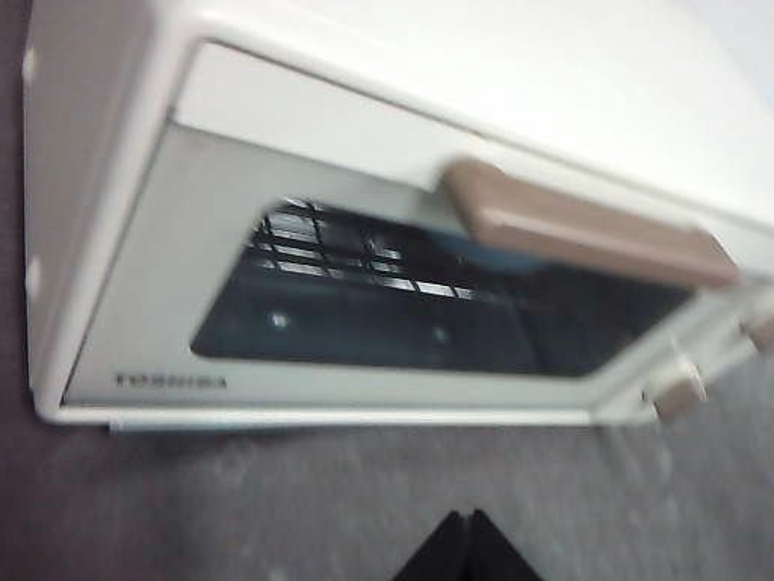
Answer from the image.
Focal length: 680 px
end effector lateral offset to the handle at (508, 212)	right 1.1cm
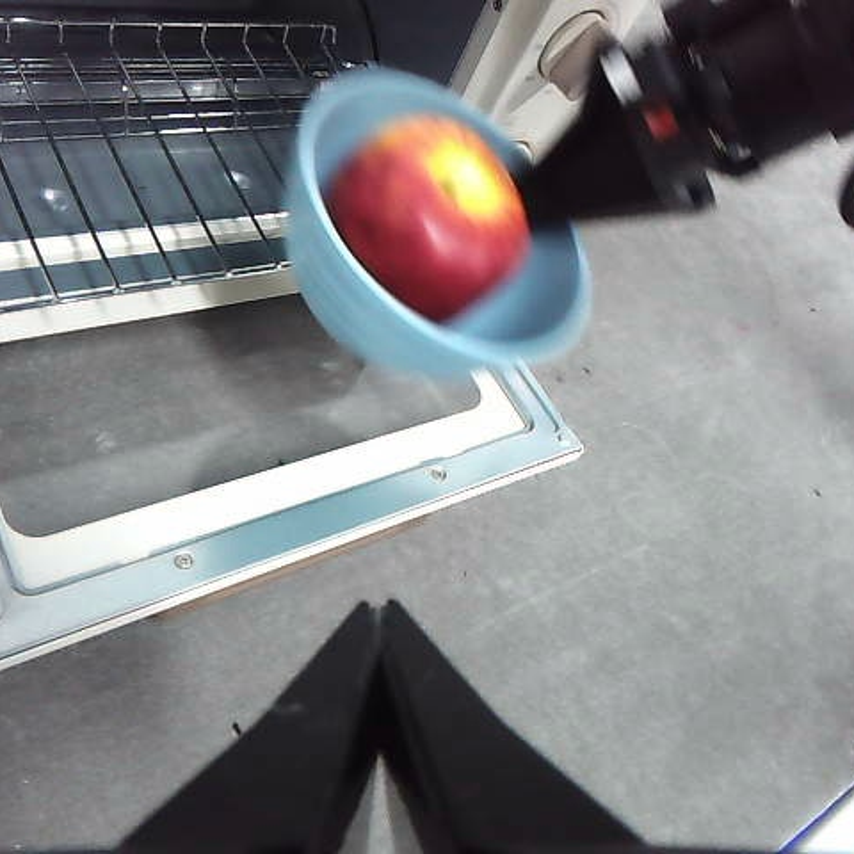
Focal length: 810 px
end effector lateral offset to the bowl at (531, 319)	right 6.0cm
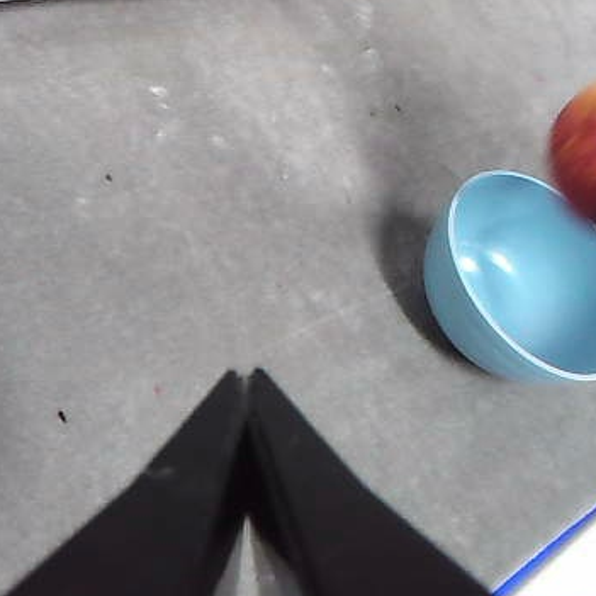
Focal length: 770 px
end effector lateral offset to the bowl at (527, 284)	right 16.8cm
